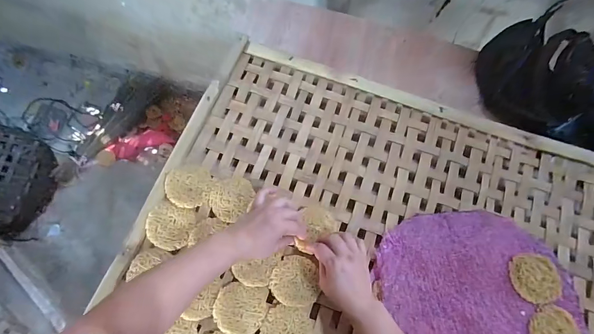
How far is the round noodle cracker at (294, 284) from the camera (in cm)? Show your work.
Opposite edges: (295, 254), (295, 307)
Real size: about 8.3 cm
Apparent size = 307 - 254 = 53 px
Focal length: about 320 px
Distance = focal length * real size / apparent size = 320 * 8.3 / 53 = 50.1 cm
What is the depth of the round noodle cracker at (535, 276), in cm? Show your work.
Opposite edges: (510, 280), (561, 280)
Real size: about 8.2 cm
Apparent size = 561 - 510 = 51 px
Distance = focal length * real size / apparent size = 320 * 8.2 / 51 = 51.5 cm
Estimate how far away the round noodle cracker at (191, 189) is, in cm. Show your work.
Opposite edges: (164, 184), (211, 184)
Real size: about 8.2 cm
Apparent size = 211 - 164 = 47 px
Distance = focal length * real size / apparent size = 320 * 8.2 / 47 = 55.8 cm
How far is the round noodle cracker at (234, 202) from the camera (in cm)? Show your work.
Opposite edges: (209, 197), (254, 197)
Real size: about 7.7 cm
Apparent size = 254 - 209 = 45 px
Distance = focal length * real size / apparent size = 320 * 7.7 / 45 = 54.8 cm
